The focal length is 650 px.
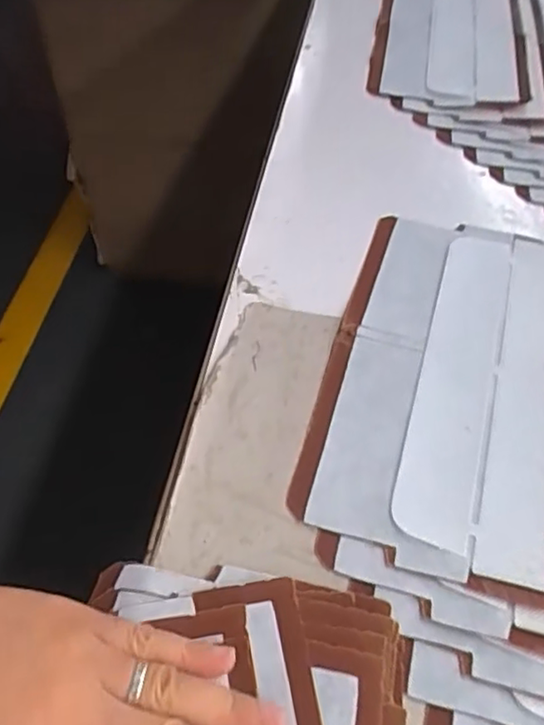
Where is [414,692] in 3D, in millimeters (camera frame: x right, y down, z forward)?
(55, 128, 250)

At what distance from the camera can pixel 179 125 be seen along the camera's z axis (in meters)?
1.251

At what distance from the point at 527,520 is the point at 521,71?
375mm

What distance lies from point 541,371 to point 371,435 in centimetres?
9.8

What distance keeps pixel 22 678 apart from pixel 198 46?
1014 mm

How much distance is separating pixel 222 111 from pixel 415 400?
3.213 ft

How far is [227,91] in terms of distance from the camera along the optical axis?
1135 mm

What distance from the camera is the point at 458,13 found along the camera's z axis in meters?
0.576

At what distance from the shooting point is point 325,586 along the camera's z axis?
0.273 meters

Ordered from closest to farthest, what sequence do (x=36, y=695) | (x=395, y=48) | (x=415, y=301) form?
(x=36, y=695) → (x=415, y=301) → (x=395, y=48)

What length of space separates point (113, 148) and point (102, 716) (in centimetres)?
132.5

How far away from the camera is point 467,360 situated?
0.347 metres

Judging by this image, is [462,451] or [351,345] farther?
[351,345]

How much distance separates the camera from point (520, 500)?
29.5 cm

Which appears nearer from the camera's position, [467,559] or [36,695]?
[36,695]

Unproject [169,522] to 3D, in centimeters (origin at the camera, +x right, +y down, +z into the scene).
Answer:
(-4.6, 7.2, 28.8)

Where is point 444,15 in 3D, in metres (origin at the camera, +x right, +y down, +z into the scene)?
(0.146, -0.294, 0.571)

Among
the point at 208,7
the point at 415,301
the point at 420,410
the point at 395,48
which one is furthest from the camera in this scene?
the point at 208,7

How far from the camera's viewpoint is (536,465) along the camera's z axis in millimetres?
307

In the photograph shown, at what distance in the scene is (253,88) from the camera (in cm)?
110.5

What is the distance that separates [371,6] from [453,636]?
0.523m

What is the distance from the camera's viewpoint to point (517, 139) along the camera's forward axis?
0.475 metres

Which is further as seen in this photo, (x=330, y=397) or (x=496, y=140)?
(x=496, y=140)
